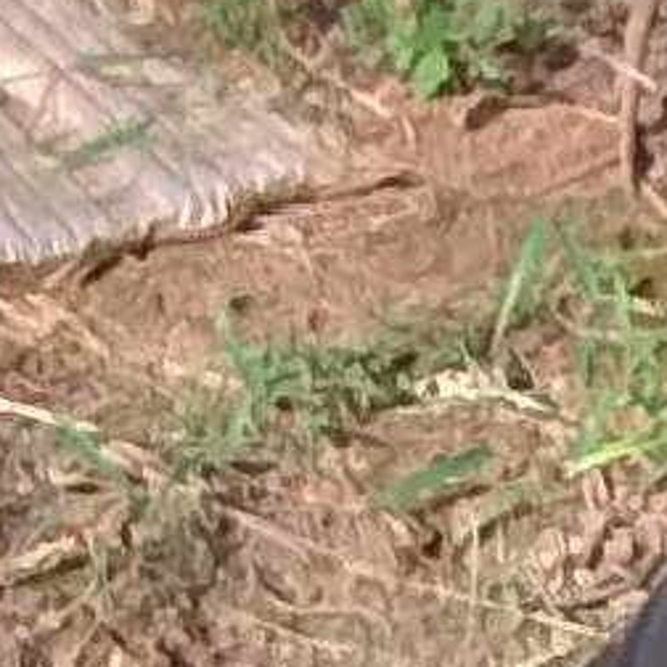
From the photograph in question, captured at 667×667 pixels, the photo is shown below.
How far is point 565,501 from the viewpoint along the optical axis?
0.723 metres

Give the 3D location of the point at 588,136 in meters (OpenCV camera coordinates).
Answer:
(0.160, -0.123, 1.024)

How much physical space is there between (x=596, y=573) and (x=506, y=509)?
0.167ft

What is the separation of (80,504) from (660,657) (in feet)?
1.151

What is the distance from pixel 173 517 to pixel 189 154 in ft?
1.135

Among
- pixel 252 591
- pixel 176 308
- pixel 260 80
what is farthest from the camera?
pixel 260 80

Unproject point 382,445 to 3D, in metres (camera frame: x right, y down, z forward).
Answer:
(0.023, 0.053, 0.766)

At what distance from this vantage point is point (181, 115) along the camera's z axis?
3.405 feet

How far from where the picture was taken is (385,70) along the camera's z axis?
3.487ft

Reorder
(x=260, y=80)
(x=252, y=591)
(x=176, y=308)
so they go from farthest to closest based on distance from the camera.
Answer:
(x=260, y=80), (x=176, y=308), (x=252, y=591)

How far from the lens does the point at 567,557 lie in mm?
696

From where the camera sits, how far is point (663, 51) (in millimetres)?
1095

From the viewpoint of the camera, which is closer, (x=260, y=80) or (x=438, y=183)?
(x=438, y=183)

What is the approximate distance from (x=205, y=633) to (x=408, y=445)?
0.523 feet

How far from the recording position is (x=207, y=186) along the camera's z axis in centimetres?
96.4

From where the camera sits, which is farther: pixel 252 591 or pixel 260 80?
pixel 260 80

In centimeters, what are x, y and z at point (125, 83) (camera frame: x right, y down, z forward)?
(-13.6, -16.4, 107.0)

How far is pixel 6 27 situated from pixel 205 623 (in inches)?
26.54

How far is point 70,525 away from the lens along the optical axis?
0.693m

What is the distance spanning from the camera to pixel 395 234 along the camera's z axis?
0.937 metres

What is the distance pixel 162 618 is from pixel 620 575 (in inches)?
7.75

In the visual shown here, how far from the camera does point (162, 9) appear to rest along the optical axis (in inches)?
46.89

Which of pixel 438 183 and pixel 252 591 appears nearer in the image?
pixel 252 591
